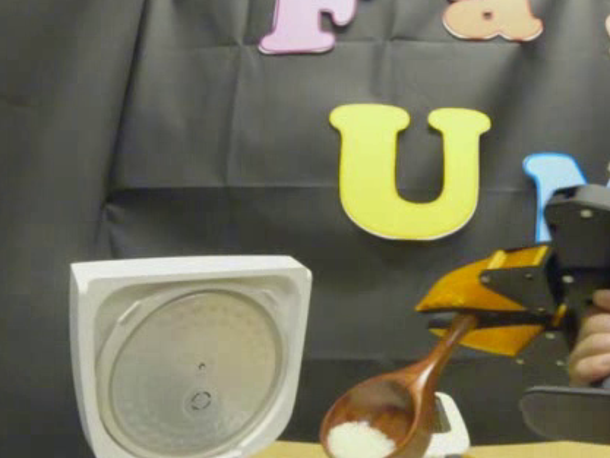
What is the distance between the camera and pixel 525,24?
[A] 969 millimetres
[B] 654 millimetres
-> [A] 969 millimetres
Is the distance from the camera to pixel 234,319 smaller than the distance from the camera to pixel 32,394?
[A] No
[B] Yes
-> [B] Yes
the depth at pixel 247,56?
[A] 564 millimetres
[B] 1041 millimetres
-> [B] 1041 millimetres
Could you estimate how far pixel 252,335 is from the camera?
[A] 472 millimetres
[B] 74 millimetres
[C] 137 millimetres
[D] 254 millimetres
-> [A] 472 millimetres
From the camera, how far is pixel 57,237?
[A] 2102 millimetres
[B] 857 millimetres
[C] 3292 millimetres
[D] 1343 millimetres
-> [B] 857 millimetres
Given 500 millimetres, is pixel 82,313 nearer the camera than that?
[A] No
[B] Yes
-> [B] Yes
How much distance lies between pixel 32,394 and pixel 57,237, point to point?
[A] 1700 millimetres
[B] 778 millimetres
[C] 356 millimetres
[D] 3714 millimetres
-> [C] 356 millimetres
